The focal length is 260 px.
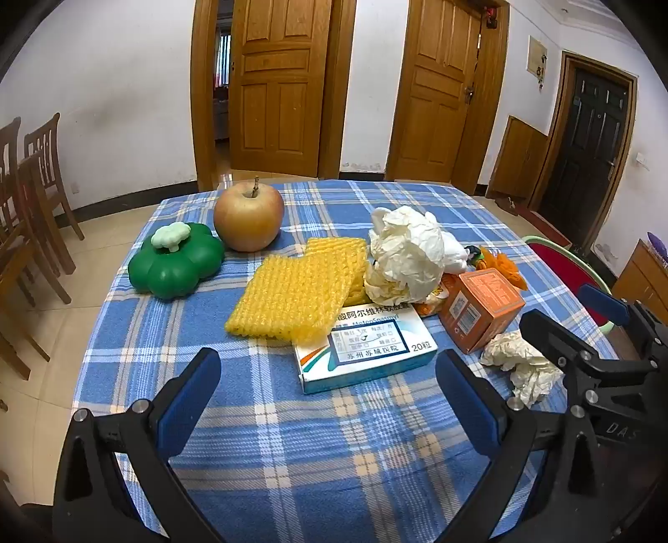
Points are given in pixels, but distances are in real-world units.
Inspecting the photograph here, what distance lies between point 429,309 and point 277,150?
1976 mm

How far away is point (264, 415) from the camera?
0.125 m

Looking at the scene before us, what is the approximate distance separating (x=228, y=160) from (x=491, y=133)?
2.406 metres

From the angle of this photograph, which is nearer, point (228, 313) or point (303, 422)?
point (303, 422)

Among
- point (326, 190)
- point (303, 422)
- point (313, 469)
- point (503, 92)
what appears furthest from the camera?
point (503, 92)

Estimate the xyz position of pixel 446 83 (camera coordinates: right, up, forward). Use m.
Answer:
(0.958, 1.604, 1.525)

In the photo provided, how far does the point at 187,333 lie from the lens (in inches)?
6.30

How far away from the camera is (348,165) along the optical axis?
5.517ft

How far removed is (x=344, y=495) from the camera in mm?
94

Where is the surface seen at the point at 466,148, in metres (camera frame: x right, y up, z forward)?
(1.250, 1.184, 1.921)

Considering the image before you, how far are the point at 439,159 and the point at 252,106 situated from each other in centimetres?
167.8

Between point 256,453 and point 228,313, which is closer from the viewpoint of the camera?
point 256,453

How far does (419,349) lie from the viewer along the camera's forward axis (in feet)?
0.484

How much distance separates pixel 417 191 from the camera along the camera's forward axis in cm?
40.5

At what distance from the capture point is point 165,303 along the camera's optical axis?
0.178 meters

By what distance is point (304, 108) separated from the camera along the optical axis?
155.7 cm

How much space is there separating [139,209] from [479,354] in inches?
80.78
